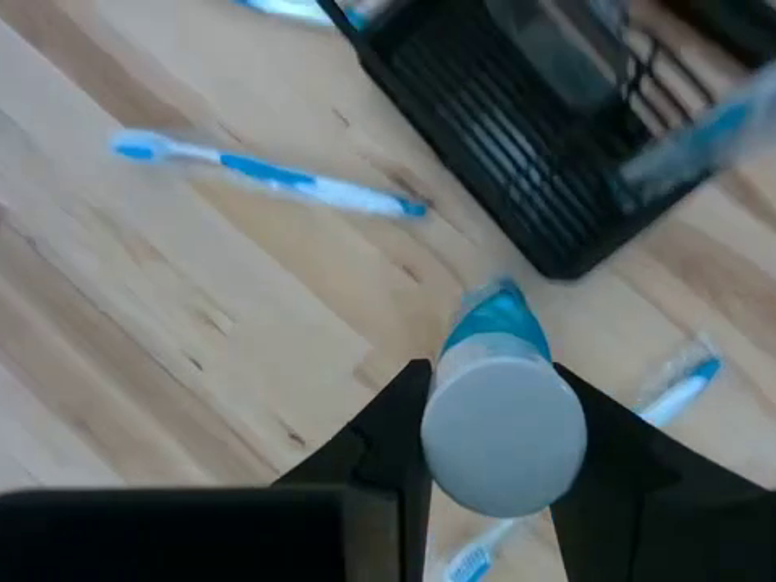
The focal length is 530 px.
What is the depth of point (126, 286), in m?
0.316
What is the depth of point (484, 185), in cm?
26.7
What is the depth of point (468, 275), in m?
0.280
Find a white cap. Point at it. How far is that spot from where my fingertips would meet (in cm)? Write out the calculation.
Where the fingertips would meet: pixel (486, 381), depth ~ 10.9 cm
White cap: pixel (501, 403), depth ~ 7.1 cm
Forward = object depth - fingertip depth = 7.1 - 10.9 = -3.8 cm
Right of the fingertips ~ -0.2 cm
Down from the fingertips ~ -0.4 cm
Straight-line distance = sqrt(forward**2 + right**2 + down**2) = sqrt((-3.8)**2 + (-0.2)**2 + (-0.4)**2) = 3.8 cm
